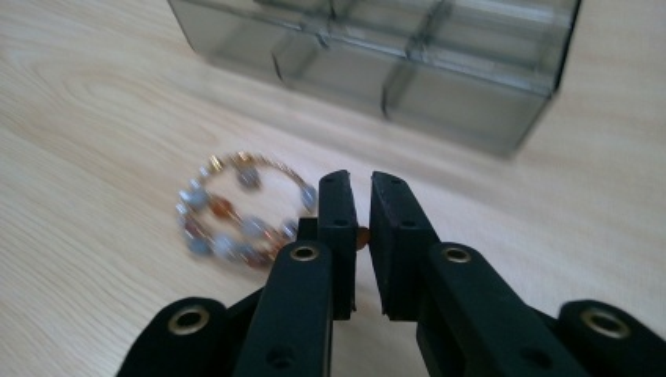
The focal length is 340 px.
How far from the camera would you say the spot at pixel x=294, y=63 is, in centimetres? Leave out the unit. 20.2
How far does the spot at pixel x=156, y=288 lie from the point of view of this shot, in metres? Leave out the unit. 0.134
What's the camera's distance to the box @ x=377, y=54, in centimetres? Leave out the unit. 20.1
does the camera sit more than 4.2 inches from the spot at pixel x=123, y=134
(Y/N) Y.
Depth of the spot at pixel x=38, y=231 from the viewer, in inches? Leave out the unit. 6.0
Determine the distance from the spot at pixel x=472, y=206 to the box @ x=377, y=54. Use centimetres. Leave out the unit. 10.8
